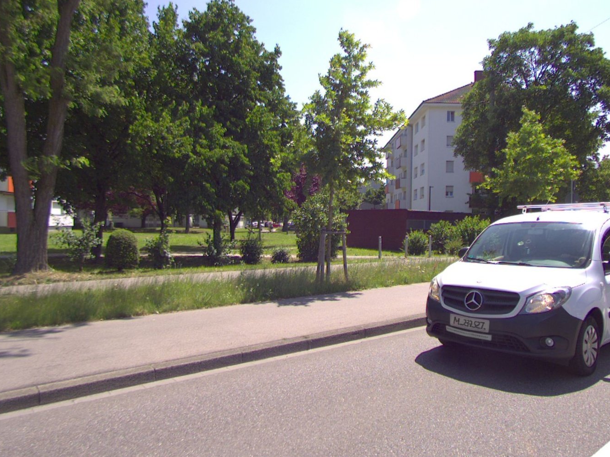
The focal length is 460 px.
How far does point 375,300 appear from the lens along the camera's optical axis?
8.46 metres

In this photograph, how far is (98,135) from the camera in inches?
695

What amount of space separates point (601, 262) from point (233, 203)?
13.6 m

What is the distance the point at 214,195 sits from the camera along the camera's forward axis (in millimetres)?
15306

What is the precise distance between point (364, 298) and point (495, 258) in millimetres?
3154

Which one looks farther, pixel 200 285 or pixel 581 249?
pixel 200 285

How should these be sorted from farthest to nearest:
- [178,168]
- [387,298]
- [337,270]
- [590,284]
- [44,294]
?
1. [178,168]
2. [337,270]
3. [387,298]
4. [44,294]
5. [590,284]

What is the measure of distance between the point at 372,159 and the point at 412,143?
164 ft

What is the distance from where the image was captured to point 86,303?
6924mm

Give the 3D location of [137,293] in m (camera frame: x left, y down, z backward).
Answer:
(2.80, 1.04, -7.62)

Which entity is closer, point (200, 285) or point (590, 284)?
point (590, 284)

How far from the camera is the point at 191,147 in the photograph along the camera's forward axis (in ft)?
50.8

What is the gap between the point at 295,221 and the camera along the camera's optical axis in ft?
59.5

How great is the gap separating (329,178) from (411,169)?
167 feet

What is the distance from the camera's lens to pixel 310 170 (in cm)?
1021

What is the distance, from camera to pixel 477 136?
92.2 ft

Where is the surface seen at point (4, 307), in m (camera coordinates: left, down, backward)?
(4.22, 1.07, -6.42)

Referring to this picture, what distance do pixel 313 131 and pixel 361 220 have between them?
18.1 m

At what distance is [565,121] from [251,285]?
26.1m

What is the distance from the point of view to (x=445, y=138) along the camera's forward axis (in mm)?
49582

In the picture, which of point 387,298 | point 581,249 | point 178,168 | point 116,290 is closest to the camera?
point 581,249

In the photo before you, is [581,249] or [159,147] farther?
[159,147]

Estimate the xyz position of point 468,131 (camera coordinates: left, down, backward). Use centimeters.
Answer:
(-1043, -598, -2907)
